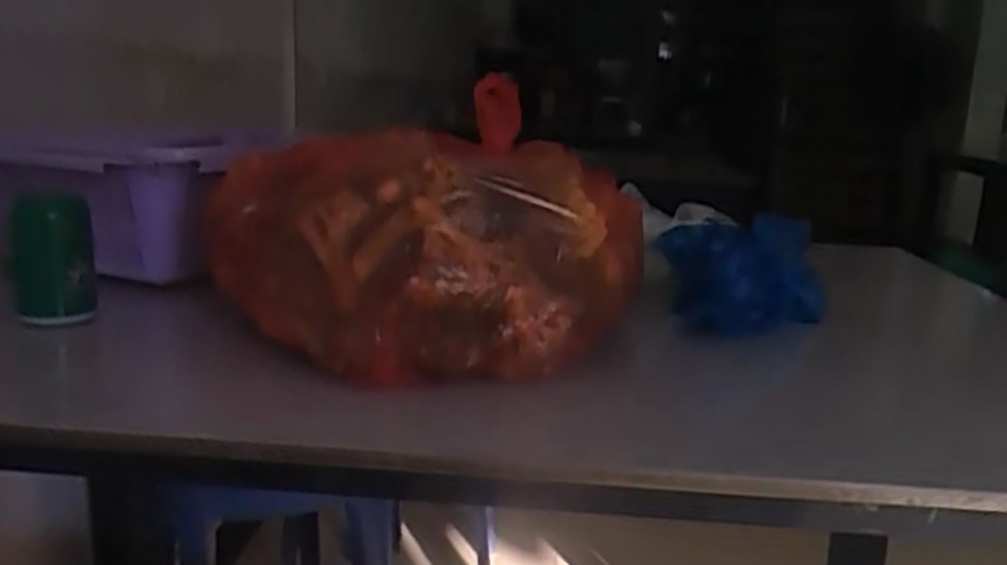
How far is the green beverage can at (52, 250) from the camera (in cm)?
58.6
